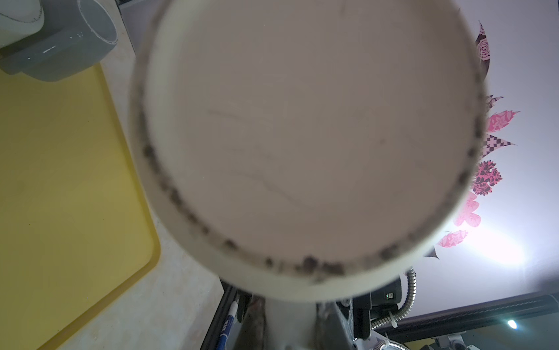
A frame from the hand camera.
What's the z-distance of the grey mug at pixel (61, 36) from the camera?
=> About 9.9 inches.
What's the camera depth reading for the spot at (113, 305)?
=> About 12.5 inches.
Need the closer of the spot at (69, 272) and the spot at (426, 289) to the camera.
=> The spot at (69, 272).
